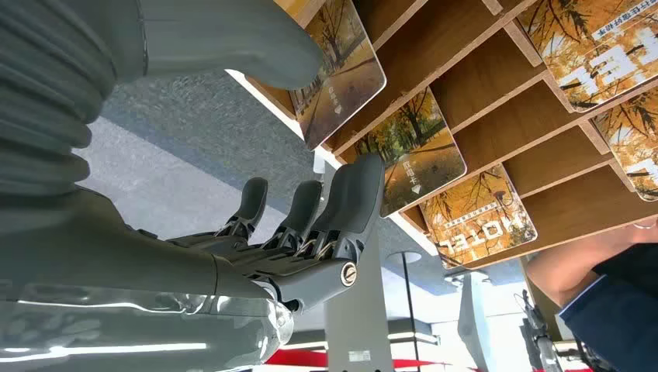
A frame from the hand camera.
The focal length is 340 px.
What's the 3D distance the point at (462, 191) to the point at (476, 256) (cm)? Tell me briefly. Answer: The distance is about 3.5 centimeters.
I'd like the distance from the camera to the point at (434, 218). In cm, please. Tell me briefly. Answer: I'd say 18.8 centimeters.
So how far is the point at (434, 218) from the point at (588, 187) (cm)? Tell me briefly. Answer: That's roughly 7.5 centimeters.
i need the depth for the point at (588, 187)
In cm, please. Tell me briefly. Answer: Its depth is about 16.4 centimeters.
